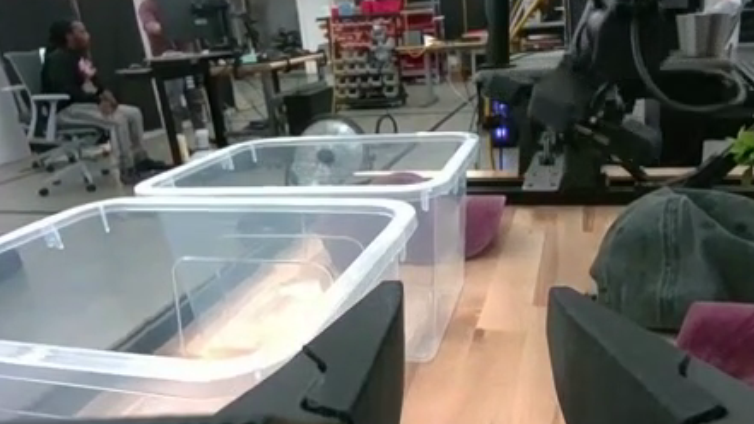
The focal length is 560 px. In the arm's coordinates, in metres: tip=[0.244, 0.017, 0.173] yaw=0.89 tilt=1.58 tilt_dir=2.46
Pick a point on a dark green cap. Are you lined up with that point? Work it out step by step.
Dark green cap: pixel (737, 248)
Spot straight below the gripper: below the picture
Error right in the picture ≈ 0.221 m
Error up in the picture ≈ 0.309 m
Picture right, in the arm's axes = (cos(yaw), sin(yaw)) = (cos(0.89), sin(0.89)) = (0.629, 0.777)
Picture up, in the arm's axes = (-sin(yaw), cos(yaw)) = (-0.777, 0.629)
Move = error right · picture right + error up · picture up = 0.221 · (0.629, 0.777) + 0.309 · (-0.777, 0.629) = (-0.101, 0.366) m
Goal = tip + move = (0.244, 0.017) + (-0.101, 0.366) = (0.143, 0.383) m
Distance to move = √((-0.101)² + 0.366²) = 0.380 m
Lined up (within 0.02 m)? 0.380 ≥ 0.02, so no
